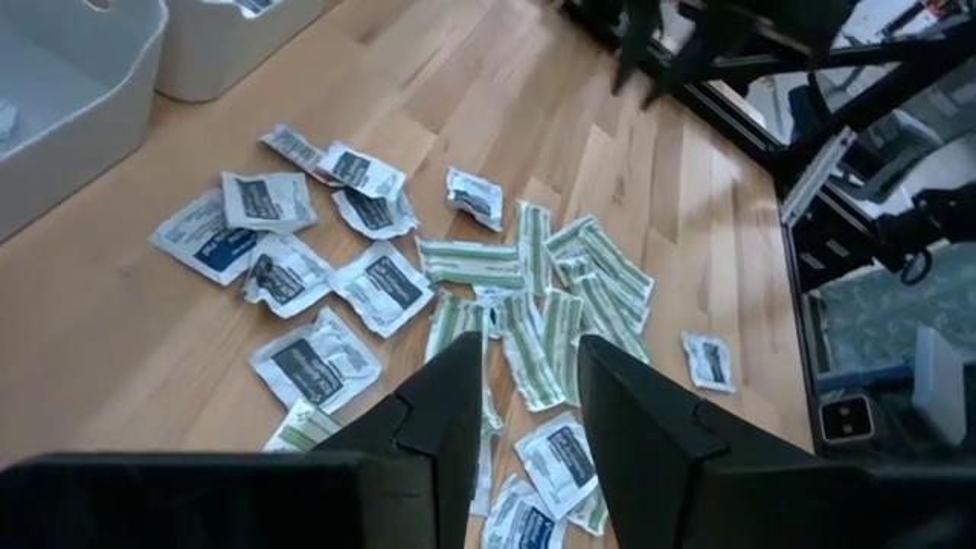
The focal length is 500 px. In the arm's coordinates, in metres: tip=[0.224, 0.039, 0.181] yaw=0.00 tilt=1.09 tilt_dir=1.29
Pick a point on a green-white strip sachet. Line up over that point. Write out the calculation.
Green-white strip sachet: pixel (459, 261)
Going straight down, the gripper lands at: (334, 524)
Offset right in the picture ≈ 0.052 m
Offset up in the picture ≈ 0.177 m
Picture right, in the arm's axes = (cos(yaw), sin(yaw)) = (cos(0.00), sin(0.00)) = (1.000, 0.000)
Picture up, in the arm's axes = (-sin(yaw), cos(yaw)) = (0.000, 1.000)
Move = offset right * picture right + offset up * picture up = 0.052 * (1.000, 0.000) + 0.177 * (0.000, 1.000) = (0.052, 0.177) m
Target = tip + move = (0.224, 0.039) + (0.052, 0.177) = (0.276, 0.216) m
Length of the move = sqrt(0.052^2 + 0.177^2) = 0.184 m
Lined up already (within 0.02 m)? 0.184 >= 0.02, so no
